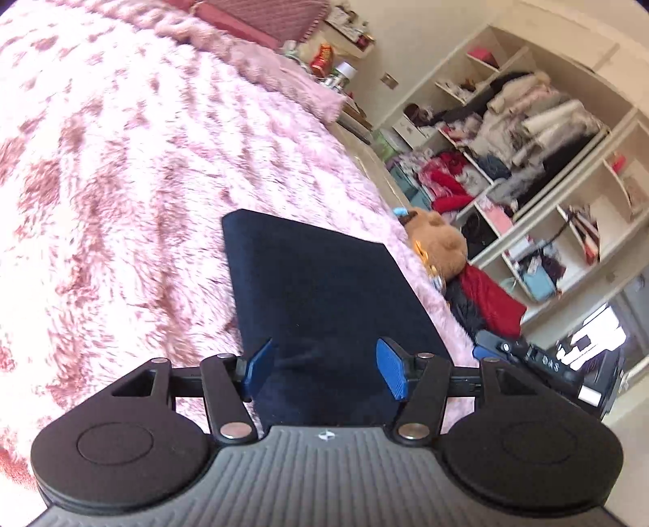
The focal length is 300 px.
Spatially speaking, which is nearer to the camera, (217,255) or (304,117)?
(217,255)

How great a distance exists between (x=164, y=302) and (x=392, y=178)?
1.264 metres

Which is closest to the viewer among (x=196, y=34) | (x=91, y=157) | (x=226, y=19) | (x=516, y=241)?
(x=91, y=157)

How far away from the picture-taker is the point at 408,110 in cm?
254.7

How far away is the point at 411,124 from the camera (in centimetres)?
250.8

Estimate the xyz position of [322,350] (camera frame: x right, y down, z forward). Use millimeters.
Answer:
(-2, 67, 246)

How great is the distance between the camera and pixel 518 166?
5.852 feet

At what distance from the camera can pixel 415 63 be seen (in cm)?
217.1

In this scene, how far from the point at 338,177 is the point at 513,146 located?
1968 millimetres

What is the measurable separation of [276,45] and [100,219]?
1886 millimetres

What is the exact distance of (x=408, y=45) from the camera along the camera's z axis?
2.008m

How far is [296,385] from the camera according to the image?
8.49 inches

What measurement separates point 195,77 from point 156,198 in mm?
417

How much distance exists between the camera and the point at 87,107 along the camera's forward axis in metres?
0.253

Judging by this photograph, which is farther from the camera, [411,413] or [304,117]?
[304,117]

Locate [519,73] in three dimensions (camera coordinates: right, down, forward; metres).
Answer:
(1.577, -1.587, 1.689)

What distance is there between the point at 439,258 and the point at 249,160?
1.565ft

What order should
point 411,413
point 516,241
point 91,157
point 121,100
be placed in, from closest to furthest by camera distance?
point 411,413 → point 91,157 → point 121,100 → point 516,241

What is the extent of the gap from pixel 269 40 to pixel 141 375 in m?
2.035

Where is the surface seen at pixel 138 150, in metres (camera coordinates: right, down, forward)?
(-0.214, -0.137, 0.282)

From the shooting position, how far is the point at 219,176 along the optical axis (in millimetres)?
349

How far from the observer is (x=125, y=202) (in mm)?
234

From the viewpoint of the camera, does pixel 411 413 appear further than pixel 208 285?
No
